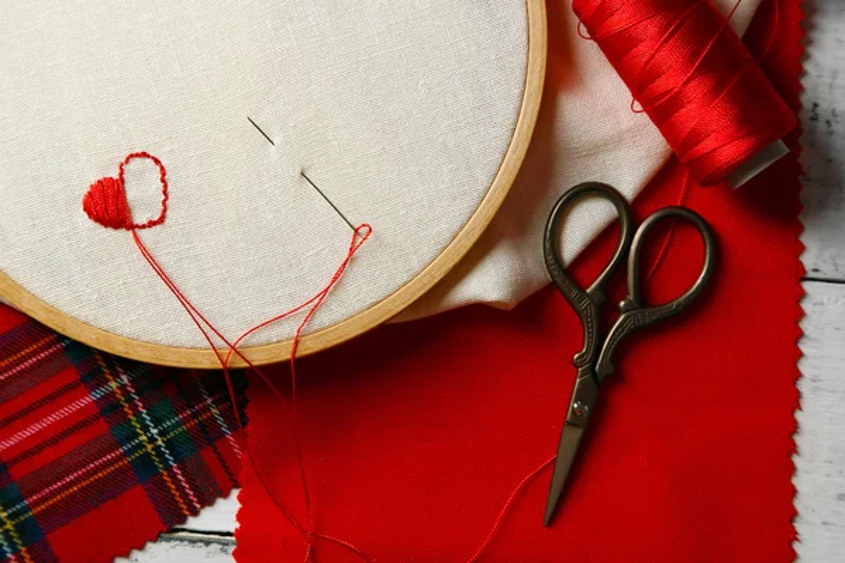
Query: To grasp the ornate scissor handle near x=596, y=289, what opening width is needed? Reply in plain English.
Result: It's about 0.024 meters across.
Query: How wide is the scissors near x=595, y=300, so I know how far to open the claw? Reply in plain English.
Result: Maybe 0.044 meters.
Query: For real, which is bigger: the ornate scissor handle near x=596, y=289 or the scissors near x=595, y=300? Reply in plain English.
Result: That would be the scissors.
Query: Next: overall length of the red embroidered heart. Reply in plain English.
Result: It comes to about 0.026 meters.
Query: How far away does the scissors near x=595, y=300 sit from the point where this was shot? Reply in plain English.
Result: Its depth is about 0.439 meters.
